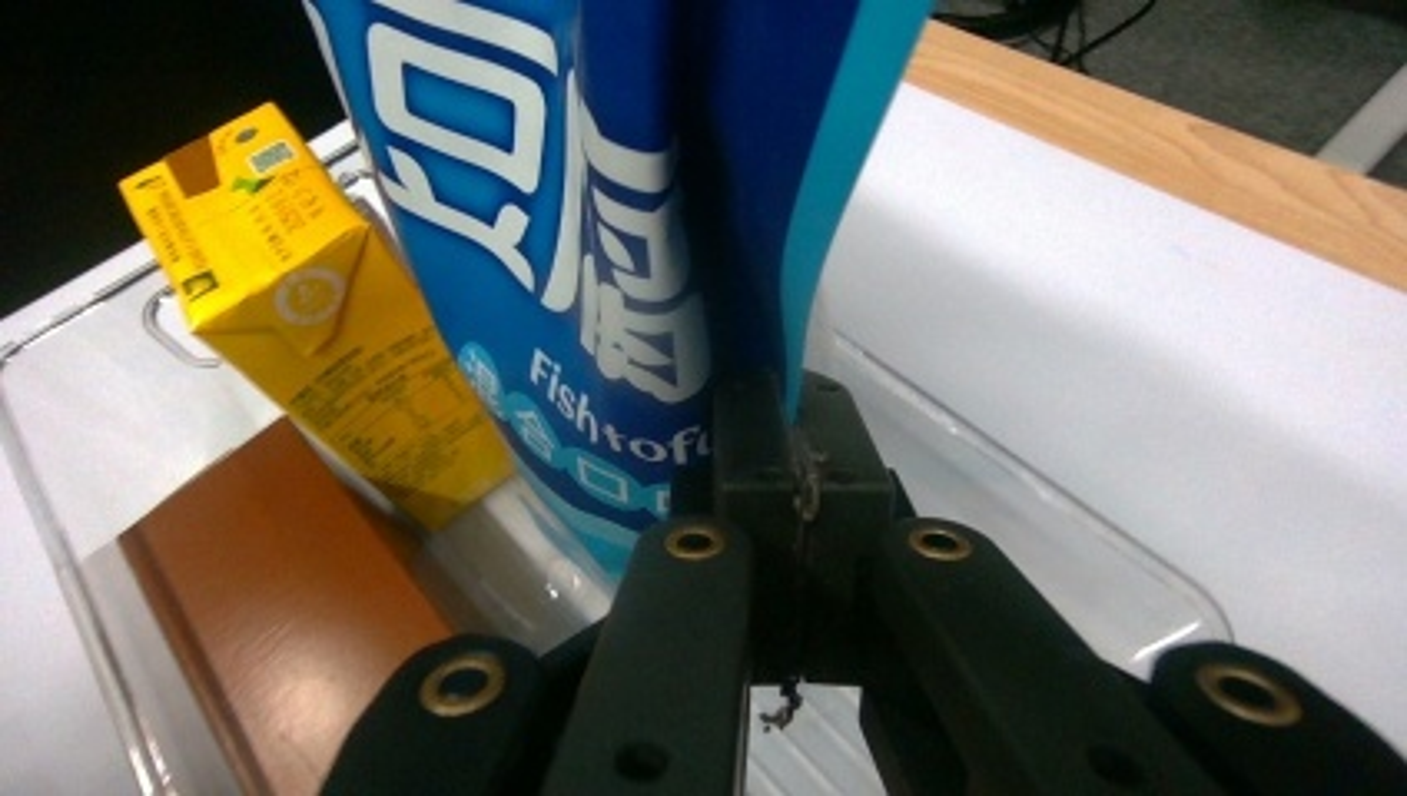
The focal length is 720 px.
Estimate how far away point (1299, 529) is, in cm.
20.3
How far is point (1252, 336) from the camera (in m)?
0.239
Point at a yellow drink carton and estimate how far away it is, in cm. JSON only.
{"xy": [287, 273], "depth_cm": 14.8}
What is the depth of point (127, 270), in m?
0.326
